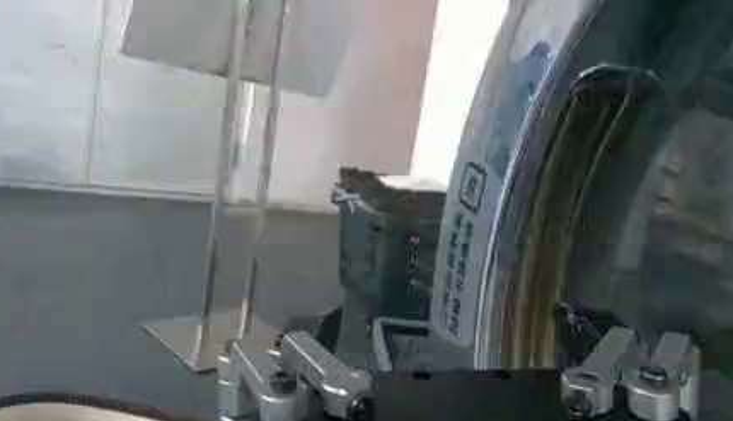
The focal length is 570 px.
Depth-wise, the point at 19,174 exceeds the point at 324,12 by 1.3 meters.
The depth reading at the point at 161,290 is 1.8 meters.
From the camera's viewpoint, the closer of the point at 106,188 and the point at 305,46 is the point at 305,46.
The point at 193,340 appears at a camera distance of 1.4 meters.
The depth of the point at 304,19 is 1.4 meters.
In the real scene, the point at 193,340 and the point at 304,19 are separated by 0.8 meters, point to point.
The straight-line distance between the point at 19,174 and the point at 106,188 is 0.4 meters.
